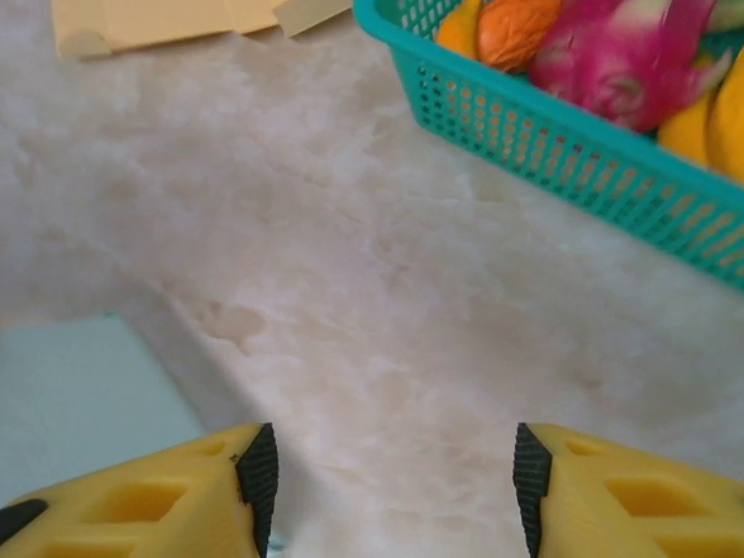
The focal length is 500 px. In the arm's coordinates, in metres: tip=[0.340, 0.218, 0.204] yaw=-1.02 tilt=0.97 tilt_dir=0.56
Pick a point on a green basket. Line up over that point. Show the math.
Green basket: at (729, 232)
Going straight down, the gripper lands at: (396, 509)
Offset right in the image ≈ 0.179 m
Offset up in the image ≈ 0.129 m
Image right, in the arm's axes = (cos(yaw), sin(yaw)) = (cos(-1.02), sin(-1.02)) = (0.523, -0.852)
Image up, in the arm's axes = (-sin(yaw), cos(yaw)) = (0.852, 0.523)
Move = offset right × image right + offset up × image up = 0.179 × (0.523, -0.852) + 0.129 × (0.852, 0.523) = (0.204, -0.085) m
New position = tip + move = (0.340, 0.218) + (0.204, -0.085) = (0.544, 0.133) m
Distance to move = √(0.204² + (-0.085)²) = 0.221 m
Lined up before moving (within 0.02 m)? 0.221 ≥ 0.02, so no
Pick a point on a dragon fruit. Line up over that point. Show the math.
Dragon fruit: at (616, 52)
Going straight down, the gripper lands at: (396, 509)
Offset right in the image ≈ 0.131 m
Offset up in the image ≈ 0.235 m
Image right, in the arm's axes = (cos(yaw), sin(yaw)) = (cos(-1.02), sin(-1.02)) = (0.523, -0.852)
Image up, in the arm's axes = (-sin(yaw), cos(yaw)) = (0.852, 0.523)
Move = offset right × image right + offset up × image up = 0.131 × (0.523, -0.852) + 0.235 × (0.852, 0.523) = (0.269, 0.011) m
New position = tip + move = (0.340, 0.218) + (0.269, 0.011) = (0.609, 0.229) m
Distance to move = √(0.269² + 0.011²) = 0.269 m
Lined up before moving (within 0.02 m)? 0.269 ≥ 0.02, so no
